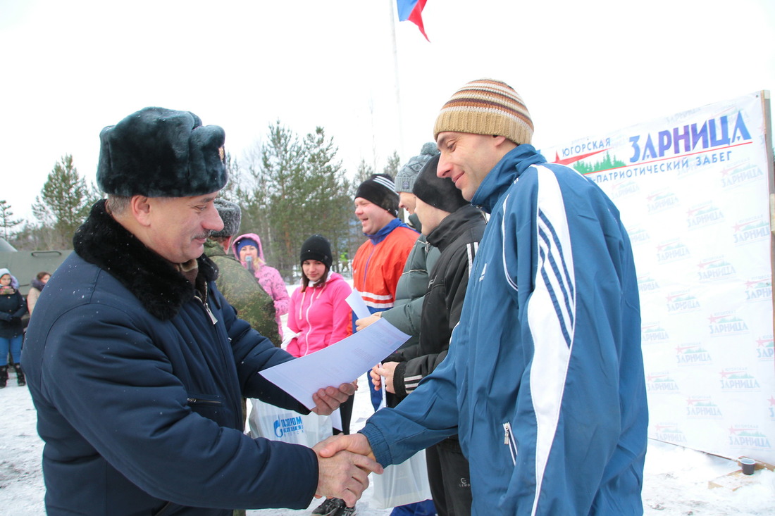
Let's figure out how wide the man in black fur hat near x=160, y=349 is. I need it in mm. A rough figure will do. roughly 602 mm
How far apart, point to point, are the fur collar on jacket near x=137, y=264 and the man in black fur hat near x=160, y=349? I need it in mm. A rough figure will do. roughly 171 mm
Sanity check: how long is the white paper certificate near x=336, y=362 really? I need it in mm. A rough figure will do. roughly 326 mm
